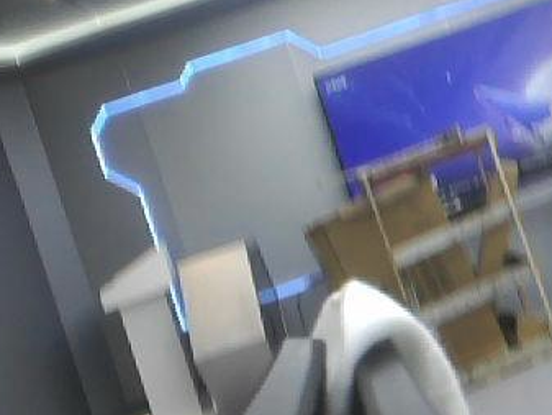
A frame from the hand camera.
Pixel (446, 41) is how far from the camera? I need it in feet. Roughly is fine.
17

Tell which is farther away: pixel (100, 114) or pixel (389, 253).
pixel (100, 114)

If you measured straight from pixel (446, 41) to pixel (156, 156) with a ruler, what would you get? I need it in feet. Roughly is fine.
7

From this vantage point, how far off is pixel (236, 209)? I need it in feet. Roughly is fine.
18

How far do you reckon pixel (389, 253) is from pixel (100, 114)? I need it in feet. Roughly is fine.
9

